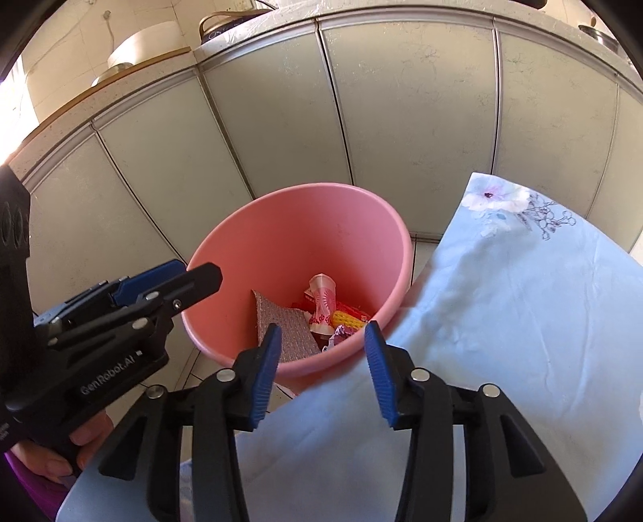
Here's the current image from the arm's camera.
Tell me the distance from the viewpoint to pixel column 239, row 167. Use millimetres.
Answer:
Depth: 768 millimetres.
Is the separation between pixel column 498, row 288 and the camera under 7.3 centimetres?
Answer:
no
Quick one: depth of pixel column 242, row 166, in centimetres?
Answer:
Approximately 76.1 centimetres.
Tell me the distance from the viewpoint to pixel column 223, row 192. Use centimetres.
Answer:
Roughly 72.6 centimetres.
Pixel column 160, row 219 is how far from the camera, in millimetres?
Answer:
I'd say 524 millimetres.
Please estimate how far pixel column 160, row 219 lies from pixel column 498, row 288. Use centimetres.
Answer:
Roughly 67.4 centimetres in a straight line.
